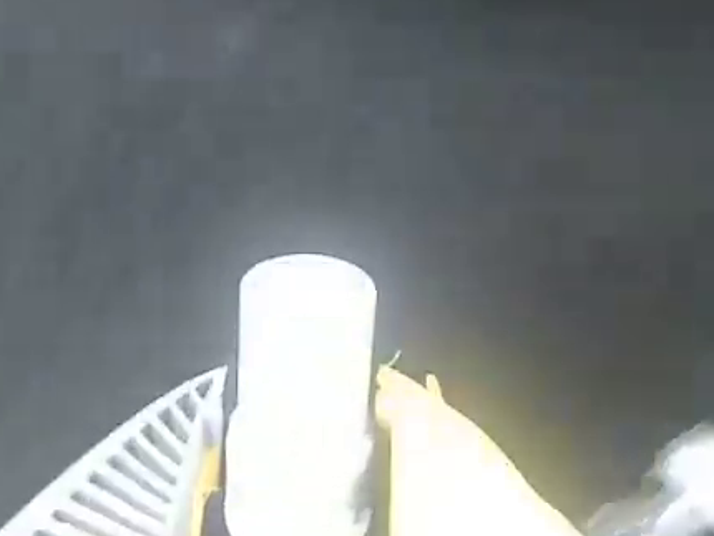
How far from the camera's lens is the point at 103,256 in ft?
1.012

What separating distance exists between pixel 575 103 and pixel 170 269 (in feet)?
0.593

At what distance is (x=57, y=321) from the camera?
0.302 metres

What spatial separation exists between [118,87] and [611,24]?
21.4cm

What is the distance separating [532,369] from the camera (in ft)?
0.989

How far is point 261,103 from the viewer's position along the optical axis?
0.323 m

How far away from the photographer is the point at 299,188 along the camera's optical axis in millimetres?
313

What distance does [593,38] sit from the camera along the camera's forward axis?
32.7 cm

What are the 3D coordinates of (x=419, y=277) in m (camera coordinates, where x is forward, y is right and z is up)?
(0.305, 0.025, -0.004)

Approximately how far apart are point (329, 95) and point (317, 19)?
0.037 metres

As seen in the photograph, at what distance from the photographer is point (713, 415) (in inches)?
11.85

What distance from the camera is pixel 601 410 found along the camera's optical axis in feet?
0.984

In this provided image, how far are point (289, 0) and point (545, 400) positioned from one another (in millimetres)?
202

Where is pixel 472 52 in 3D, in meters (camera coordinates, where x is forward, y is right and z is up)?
(0.325, 0.049, 0.092)

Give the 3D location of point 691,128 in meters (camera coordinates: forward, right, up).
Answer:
(0.318, 0.137, 0.057)

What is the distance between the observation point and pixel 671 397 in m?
0.302

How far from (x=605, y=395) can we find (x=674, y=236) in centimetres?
7.1

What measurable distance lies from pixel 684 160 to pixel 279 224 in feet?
0.550
